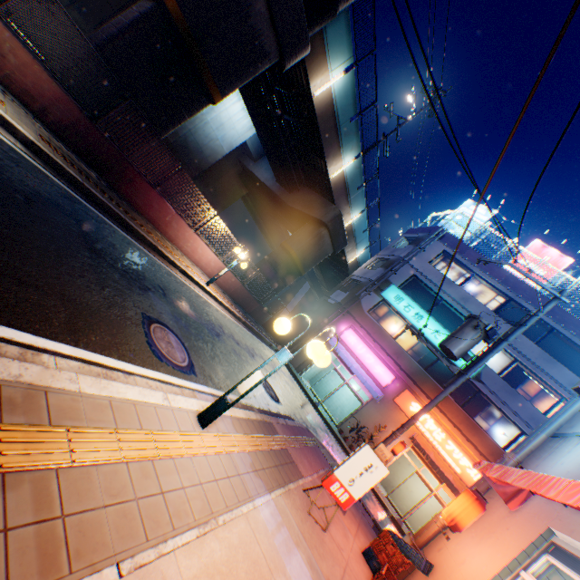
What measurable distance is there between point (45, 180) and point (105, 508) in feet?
21.2

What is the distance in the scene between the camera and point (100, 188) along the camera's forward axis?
827 cm

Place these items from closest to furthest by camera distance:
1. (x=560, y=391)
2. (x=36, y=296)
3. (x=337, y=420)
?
1. (x=36, y=296)
2. (x=560, y=391)
3. (x=337, y=420)

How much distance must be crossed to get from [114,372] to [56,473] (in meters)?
1.77

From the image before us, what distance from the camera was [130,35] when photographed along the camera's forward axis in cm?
859

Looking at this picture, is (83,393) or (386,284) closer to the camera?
(83,393)

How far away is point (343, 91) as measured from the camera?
14.6 meters

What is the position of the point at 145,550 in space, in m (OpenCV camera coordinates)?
(-1.13, 2.03, 2.26)

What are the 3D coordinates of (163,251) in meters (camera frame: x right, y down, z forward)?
(-4.30, -1.31, 9.88)

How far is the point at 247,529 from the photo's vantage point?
3.56 m

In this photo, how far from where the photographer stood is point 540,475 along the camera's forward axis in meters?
3.94

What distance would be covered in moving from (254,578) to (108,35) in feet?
42.0

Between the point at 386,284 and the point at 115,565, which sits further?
the point at 386,284

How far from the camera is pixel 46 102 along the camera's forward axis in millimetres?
7344

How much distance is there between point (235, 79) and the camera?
10.8 metres

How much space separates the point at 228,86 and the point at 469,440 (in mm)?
21204

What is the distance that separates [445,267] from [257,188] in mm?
16649

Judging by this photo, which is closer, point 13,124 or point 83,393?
point 83,393

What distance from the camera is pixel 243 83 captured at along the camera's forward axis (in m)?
11.2

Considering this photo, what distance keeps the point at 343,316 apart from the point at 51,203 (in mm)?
18831

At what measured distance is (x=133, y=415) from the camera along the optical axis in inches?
125

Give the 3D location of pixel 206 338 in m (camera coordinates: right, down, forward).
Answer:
(-2.36, 1.36, 8.16)

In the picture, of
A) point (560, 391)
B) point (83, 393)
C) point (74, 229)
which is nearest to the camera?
point (83, 393)
